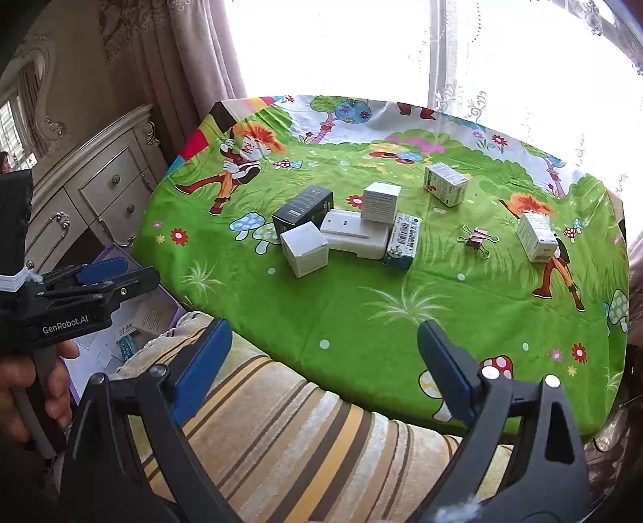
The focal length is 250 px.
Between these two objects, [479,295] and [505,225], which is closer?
[479,295]

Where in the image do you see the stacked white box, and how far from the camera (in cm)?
(381,201), 28.1 cm

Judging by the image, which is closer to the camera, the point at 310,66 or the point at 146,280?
the point at 146,280

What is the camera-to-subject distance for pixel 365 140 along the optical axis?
536 millimetres

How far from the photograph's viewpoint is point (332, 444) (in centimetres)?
12.4

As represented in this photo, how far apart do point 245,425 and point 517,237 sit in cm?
41.6

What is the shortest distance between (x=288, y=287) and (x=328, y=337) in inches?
2.98

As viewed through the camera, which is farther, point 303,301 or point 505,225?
point 505,225

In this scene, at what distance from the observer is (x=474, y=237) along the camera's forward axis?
0.923ft

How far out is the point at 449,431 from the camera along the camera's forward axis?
0.163 metres

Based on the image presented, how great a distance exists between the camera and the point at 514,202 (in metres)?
0.360

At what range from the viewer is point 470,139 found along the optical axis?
0.474m

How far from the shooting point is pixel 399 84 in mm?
571

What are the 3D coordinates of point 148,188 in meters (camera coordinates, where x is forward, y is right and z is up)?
(0.633, -0.576, 0.198)

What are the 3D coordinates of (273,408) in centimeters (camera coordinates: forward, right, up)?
(14.3, -3.6, -10.9)

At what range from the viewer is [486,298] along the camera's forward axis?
24.2 centimetres

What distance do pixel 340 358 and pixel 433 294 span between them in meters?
0.125

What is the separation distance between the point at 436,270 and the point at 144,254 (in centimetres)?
43.0
